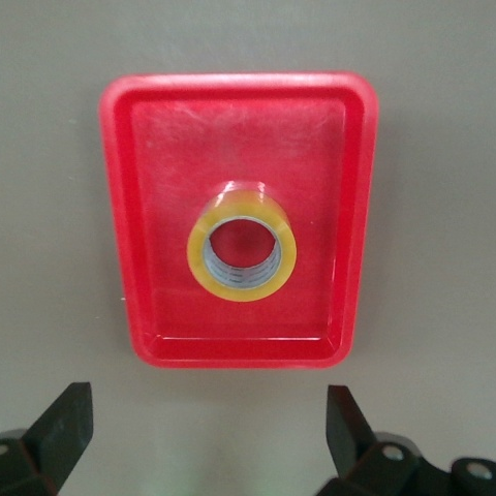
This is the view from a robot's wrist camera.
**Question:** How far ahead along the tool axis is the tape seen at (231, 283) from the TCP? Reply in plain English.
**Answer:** Around 27.0 centimetres to go.

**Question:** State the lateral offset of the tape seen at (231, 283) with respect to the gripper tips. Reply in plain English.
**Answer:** From here, 0.4 centimetres right.

